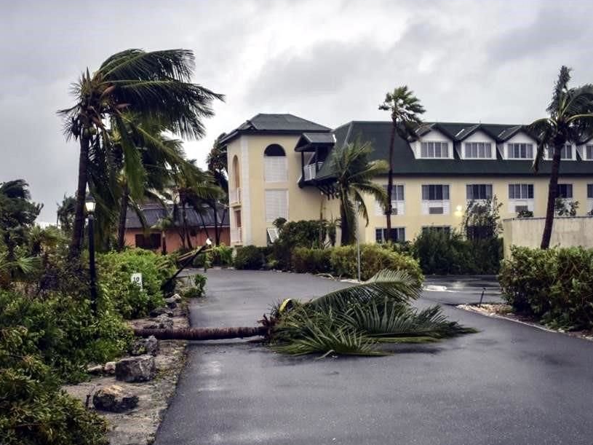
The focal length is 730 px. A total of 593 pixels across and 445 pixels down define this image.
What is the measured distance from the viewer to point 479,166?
47868 mm

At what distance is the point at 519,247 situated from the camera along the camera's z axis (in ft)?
56.4

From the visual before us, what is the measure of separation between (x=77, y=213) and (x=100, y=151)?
1468 mm

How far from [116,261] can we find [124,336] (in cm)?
579

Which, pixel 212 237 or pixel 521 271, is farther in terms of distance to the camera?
pixel 212 237

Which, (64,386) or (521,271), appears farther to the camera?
(521,271)

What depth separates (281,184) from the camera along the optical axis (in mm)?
51098

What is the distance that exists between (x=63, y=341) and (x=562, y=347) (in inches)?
314

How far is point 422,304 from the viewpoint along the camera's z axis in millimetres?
19416

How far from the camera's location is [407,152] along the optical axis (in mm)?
47193

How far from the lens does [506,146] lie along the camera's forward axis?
1938 inches

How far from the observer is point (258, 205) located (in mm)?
50852

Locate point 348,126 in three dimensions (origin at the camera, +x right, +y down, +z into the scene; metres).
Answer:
(3.40, -6.24, 47.59)

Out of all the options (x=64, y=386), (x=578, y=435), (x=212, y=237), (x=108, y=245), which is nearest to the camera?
(x=578, y=435)

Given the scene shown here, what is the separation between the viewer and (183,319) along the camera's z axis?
58.0 ft

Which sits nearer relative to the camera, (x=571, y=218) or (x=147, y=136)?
(x=147, y=136)

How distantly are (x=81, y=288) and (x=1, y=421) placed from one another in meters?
6.19

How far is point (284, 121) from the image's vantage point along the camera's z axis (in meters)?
51.9

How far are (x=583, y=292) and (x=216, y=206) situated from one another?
4869 centimetres

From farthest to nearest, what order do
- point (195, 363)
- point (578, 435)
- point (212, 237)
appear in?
1. point (212, 237)
2. point (195, 363)
3. point (578, 435)

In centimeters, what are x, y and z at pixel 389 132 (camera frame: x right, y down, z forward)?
(609, -590, 4784)

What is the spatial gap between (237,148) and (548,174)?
21277 millimetres

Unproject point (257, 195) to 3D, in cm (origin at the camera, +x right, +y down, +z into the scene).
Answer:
(-266, -186, 5076)
